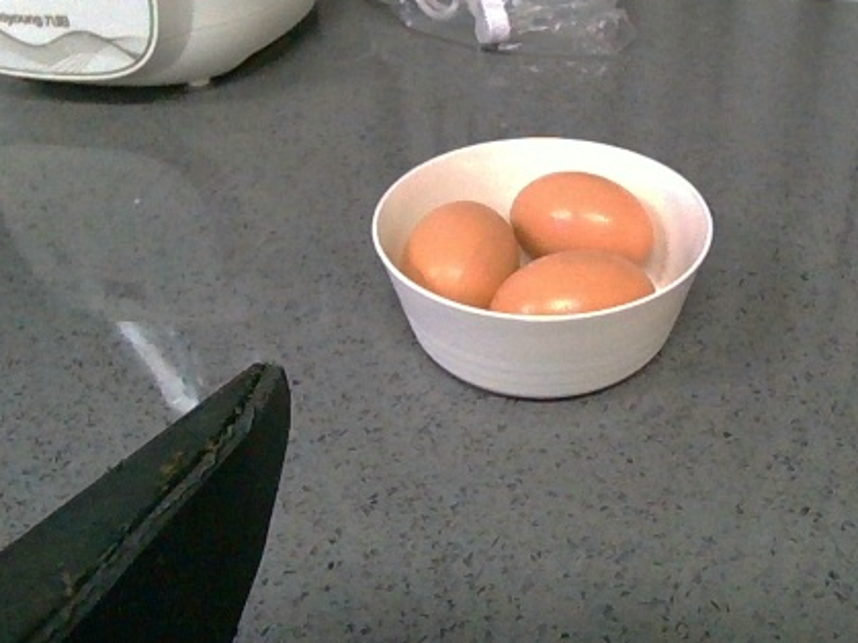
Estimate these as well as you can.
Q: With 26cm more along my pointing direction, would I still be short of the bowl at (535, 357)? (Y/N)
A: N
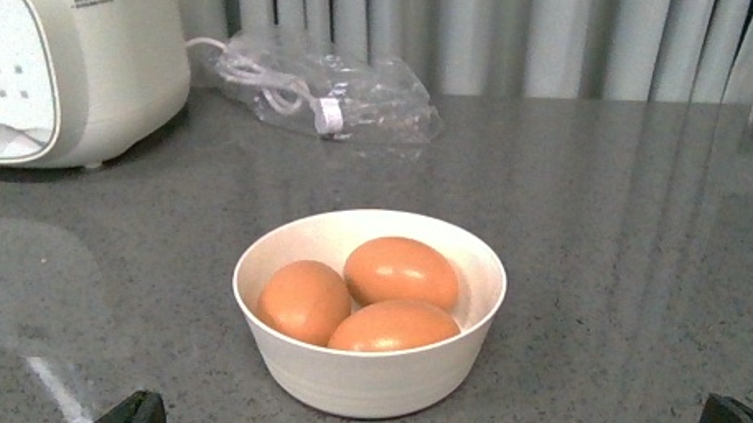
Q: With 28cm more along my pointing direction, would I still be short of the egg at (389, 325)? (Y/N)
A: N
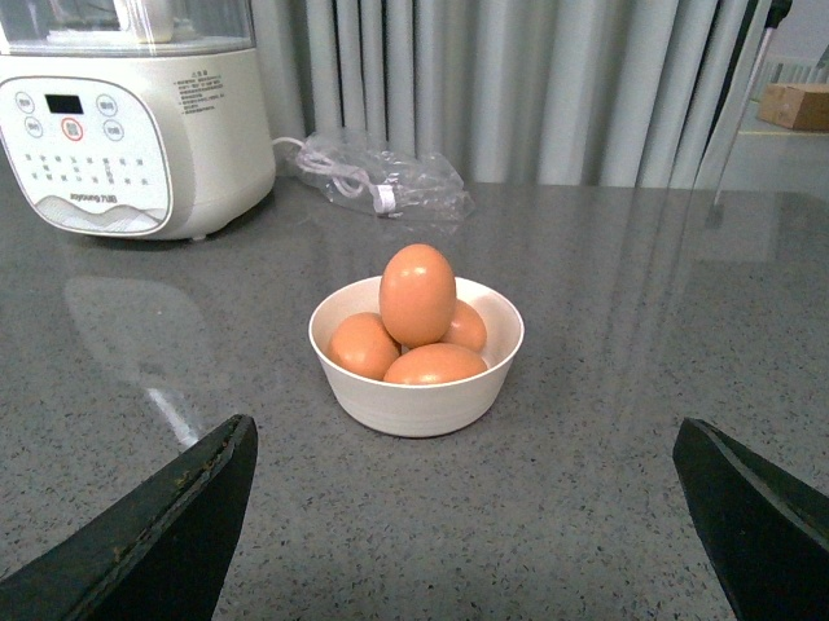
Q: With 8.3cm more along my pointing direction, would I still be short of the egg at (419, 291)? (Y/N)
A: Y
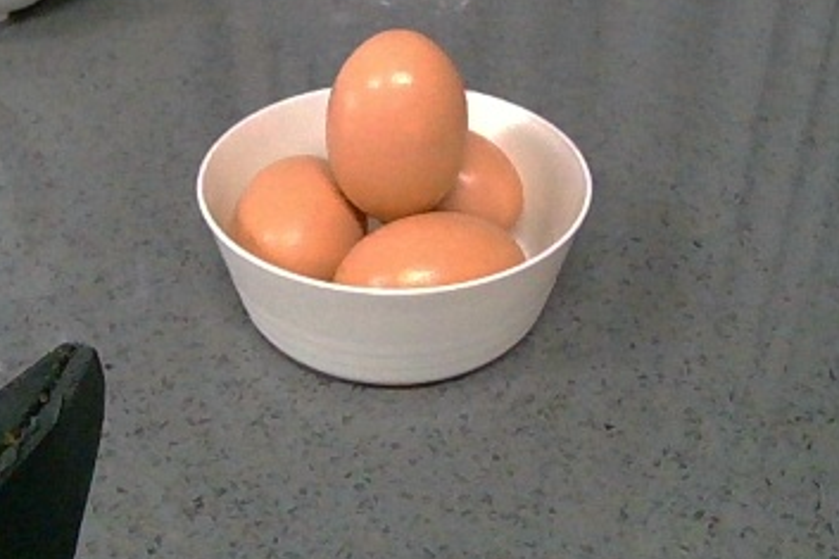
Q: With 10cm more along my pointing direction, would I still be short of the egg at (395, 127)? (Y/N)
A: Y
